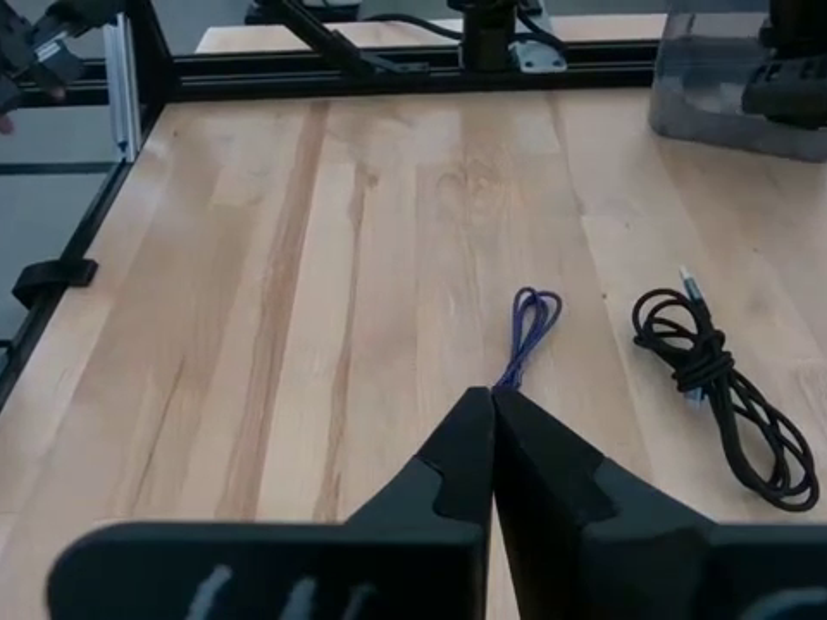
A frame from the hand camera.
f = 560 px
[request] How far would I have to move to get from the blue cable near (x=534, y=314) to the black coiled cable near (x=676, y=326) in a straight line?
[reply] It comes to 9.4 cm.
